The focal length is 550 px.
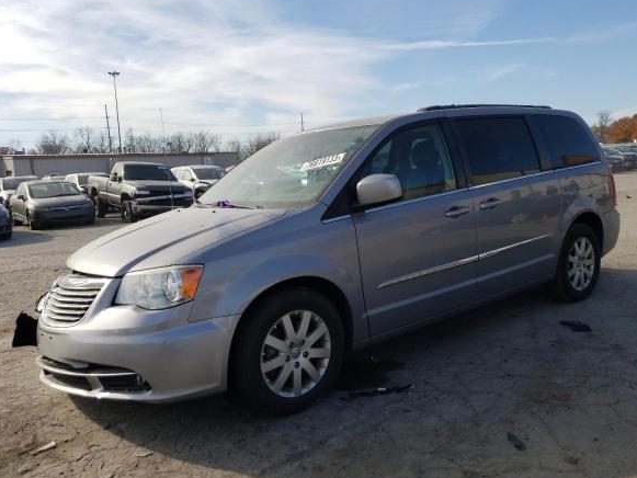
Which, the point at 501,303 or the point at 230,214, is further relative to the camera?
the point at 501,303

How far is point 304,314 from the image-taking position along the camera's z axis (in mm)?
3419

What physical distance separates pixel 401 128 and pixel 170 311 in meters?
2.20

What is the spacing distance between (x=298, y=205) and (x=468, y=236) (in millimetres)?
1466

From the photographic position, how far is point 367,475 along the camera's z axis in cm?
276

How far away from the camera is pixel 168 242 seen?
11.1 ft

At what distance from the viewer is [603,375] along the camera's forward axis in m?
3.74

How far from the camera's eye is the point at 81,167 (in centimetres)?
4964

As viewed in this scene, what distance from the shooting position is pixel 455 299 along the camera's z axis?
4.29m

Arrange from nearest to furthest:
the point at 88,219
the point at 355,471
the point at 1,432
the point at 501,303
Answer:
1. the point at 355,471
2. the point at 1,432
3. the point at 501,303
4. the point at 88,219

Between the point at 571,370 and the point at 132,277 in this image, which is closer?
the point at 132,277

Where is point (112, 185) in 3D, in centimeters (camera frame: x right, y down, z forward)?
(-671, -173, 1819)

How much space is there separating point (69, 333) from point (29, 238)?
482 inches

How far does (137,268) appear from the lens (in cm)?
318

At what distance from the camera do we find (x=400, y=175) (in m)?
4.04

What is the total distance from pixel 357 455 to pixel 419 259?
5.06ft

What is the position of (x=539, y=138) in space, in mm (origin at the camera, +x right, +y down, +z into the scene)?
(2087, -945, 5188)

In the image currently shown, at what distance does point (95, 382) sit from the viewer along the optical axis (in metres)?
3.16

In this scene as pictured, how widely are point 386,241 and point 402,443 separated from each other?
135 cm

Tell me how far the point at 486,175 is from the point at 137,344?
9.90ft

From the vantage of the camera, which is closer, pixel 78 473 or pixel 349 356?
pixel 78 473

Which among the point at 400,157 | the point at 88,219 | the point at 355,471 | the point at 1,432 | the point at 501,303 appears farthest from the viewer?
the point at 88,219

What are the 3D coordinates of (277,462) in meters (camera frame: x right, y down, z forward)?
(-0.22, 1.19, 2.95)
